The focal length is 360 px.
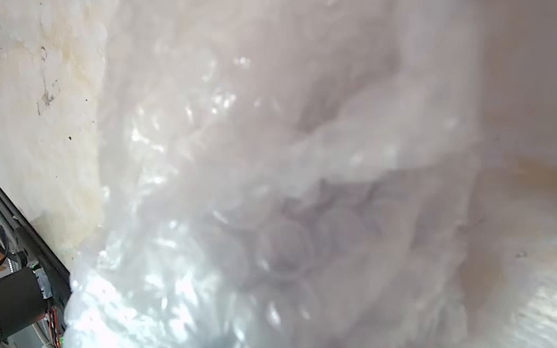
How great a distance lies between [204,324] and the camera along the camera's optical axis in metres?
0.077

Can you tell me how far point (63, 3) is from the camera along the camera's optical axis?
0.256 meters

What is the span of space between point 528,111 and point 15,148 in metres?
0.506

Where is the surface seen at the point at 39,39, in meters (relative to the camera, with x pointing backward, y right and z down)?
(-0.295, -0.223, -0.117)

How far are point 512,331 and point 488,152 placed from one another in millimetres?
55

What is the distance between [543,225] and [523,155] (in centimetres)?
2.0

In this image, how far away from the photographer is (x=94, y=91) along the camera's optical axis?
25.5 cm

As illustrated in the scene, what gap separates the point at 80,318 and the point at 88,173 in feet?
0.723

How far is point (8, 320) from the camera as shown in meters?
0.358

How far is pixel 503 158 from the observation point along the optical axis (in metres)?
0.120

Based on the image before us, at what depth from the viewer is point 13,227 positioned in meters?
0.462

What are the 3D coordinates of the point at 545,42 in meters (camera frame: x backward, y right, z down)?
(-0.108, 0.070, -0.033)

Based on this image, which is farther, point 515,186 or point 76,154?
point 76,154

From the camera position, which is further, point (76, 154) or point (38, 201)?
point (38, 201)

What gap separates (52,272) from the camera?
39.5cm

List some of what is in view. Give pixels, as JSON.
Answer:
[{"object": "bubble wrap", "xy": [271, 153]}]

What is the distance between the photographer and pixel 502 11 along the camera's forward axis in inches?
4.35
